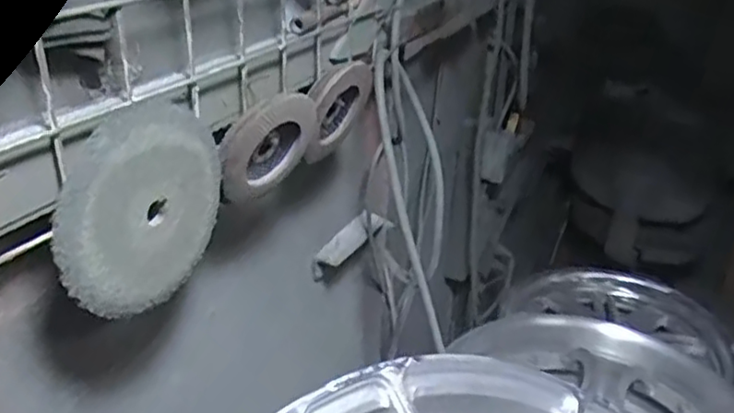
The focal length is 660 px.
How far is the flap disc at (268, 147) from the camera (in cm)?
48.9
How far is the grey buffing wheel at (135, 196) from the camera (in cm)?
40.4
